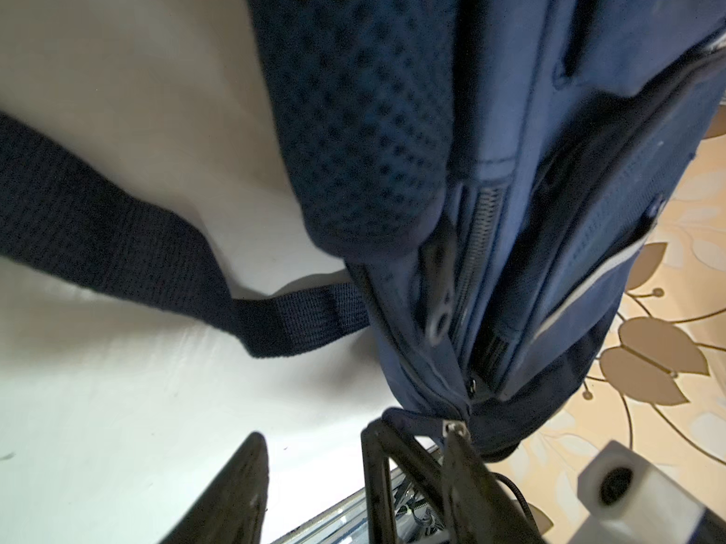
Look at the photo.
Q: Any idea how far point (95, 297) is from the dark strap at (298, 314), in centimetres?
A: 6.9
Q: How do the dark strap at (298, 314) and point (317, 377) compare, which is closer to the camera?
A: dark strap at (298, 314)
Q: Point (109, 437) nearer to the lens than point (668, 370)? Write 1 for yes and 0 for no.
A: 1
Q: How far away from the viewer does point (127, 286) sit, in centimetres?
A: 8.1
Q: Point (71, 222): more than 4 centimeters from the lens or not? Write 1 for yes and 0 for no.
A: 1
